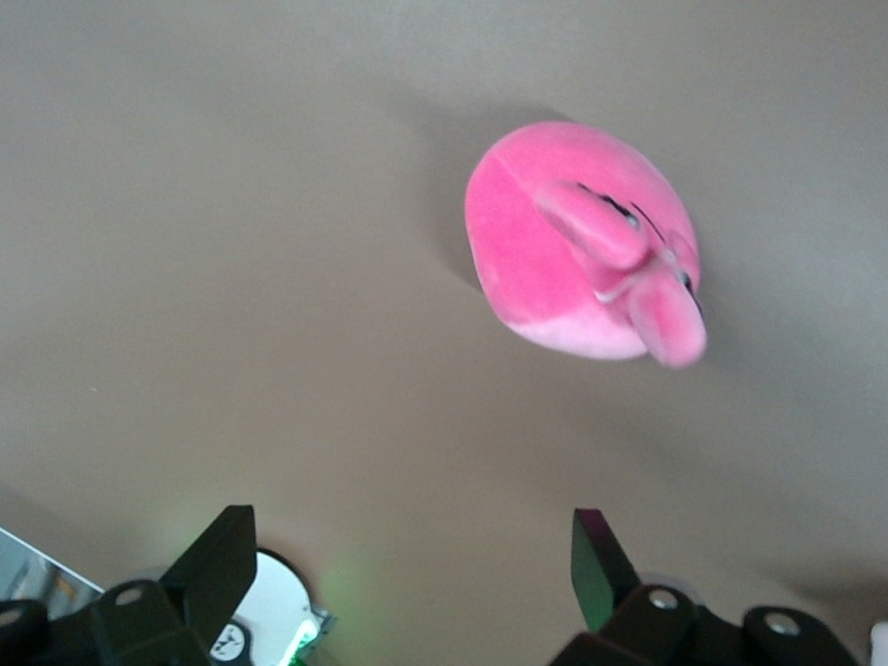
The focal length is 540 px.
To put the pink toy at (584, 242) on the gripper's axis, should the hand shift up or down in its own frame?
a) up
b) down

a

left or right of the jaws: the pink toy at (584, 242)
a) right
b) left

a

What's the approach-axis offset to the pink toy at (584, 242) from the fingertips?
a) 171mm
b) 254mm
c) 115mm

c

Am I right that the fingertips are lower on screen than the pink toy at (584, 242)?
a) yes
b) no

a

